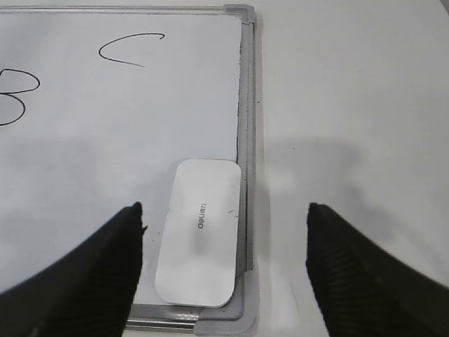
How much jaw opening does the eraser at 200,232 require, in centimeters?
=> Looks like 6.2 centimeters.
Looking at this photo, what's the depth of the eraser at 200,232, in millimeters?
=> I'd say 287 millimeters.
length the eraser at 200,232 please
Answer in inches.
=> close to 5.3 inches
